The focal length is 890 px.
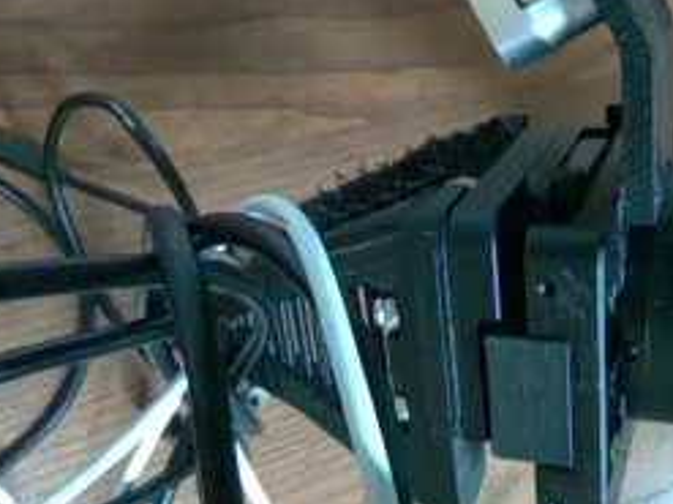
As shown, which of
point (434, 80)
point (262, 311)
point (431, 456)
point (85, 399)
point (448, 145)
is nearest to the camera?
point (431, 456)

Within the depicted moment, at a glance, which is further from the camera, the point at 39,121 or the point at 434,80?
the point at 434,80

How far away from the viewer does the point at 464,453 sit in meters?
0.169

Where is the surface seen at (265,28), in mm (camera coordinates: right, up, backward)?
(-29, 94, -379)

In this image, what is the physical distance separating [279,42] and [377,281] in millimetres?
240

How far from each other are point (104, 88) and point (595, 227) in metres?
0.238

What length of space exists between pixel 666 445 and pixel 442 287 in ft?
1.233

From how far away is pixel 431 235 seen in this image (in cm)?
15.4

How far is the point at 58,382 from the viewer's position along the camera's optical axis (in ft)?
1.037

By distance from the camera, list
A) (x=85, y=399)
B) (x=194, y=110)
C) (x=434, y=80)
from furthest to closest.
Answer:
(x=434, y=80) → (x=194, y=110) → (x=85, y=399)

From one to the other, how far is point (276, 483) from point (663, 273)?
0.746ft

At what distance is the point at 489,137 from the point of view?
0.222 m

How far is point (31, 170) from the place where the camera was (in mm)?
321

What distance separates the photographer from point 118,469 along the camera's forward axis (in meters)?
0.322

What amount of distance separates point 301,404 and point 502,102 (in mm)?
286

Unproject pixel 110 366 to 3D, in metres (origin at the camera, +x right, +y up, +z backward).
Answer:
(-0.082, -0.042, -0.327)

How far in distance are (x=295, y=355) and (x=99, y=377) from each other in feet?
0.510

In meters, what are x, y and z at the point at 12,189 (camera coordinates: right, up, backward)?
(-0.112, 0.021, -0.316)

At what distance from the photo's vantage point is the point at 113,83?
342mm

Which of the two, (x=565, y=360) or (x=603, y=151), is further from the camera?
(x=603, y=151)

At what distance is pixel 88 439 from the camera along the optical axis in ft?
1.046

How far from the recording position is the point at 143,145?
344 millimetres

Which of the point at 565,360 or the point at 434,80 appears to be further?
the point at 434,80
